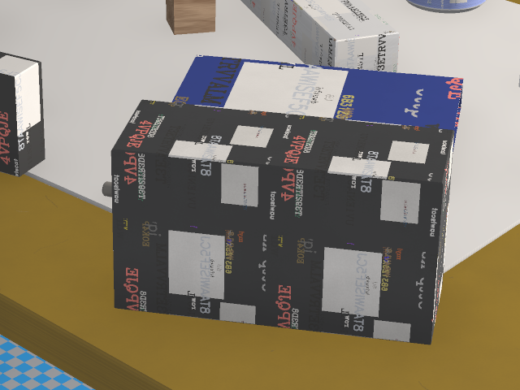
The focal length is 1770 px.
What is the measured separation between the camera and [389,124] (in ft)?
3.041

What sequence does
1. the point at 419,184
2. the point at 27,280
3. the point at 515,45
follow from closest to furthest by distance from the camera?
the point at 419,184, the point at 27,280, the point at 515,45

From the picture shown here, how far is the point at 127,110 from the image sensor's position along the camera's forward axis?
1151 millimetres

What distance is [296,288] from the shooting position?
91.1cm

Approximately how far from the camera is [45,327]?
92.7 cm

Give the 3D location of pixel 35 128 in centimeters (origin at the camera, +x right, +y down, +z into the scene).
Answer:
(-13.6, -4.0, 106.7)

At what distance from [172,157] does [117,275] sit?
79 millimetres

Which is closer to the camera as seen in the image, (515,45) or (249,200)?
(249,200)

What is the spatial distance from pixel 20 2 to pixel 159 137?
1.450 ft

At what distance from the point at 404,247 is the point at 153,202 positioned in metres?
0.130

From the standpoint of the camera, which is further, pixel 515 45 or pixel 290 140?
pixel 515 45

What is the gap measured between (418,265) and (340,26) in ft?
1.086

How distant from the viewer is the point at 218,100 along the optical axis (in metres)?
1.117

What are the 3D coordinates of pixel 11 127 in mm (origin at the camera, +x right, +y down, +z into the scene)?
(-148, -40, 1050)

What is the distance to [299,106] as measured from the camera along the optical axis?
43.76 inches

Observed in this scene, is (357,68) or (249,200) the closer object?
(249,200)

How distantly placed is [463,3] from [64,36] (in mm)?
296

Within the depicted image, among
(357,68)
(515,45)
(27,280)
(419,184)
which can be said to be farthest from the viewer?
(515,45)

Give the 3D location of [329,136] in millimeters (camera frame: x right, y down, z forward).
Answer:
(36, -30, 913)

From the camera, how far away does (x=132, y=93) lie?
1.176 m

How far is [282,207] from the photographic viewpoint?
891 millimetres

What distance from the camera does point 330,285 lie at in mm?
907

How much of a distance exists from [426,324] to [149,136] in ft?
0.565
